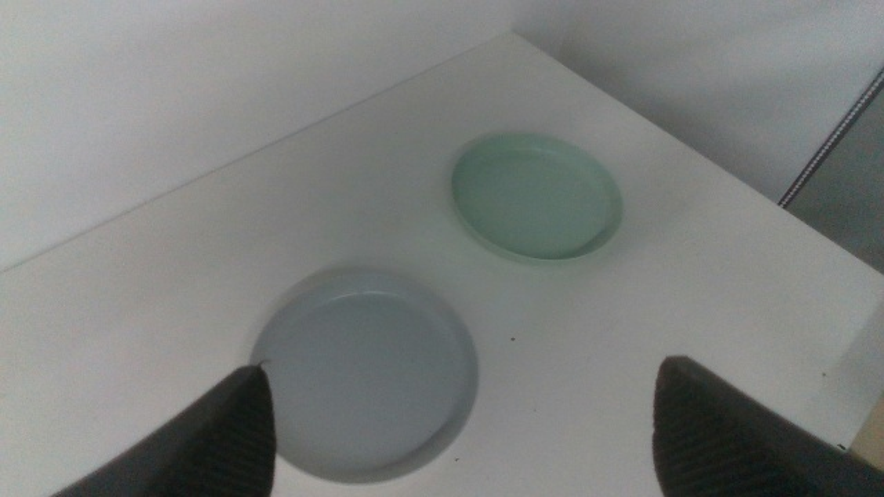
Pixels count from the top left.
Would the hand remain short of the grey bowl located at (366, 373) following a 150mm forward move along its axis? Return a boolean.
true

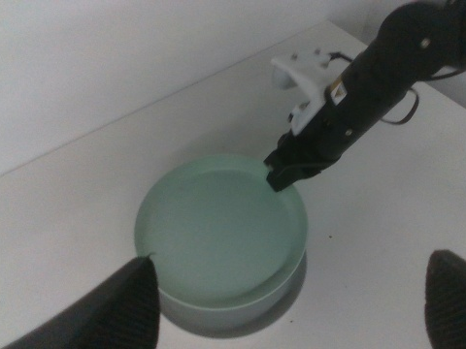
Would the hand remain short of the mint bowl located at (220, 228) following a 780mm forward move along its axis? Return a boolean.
false

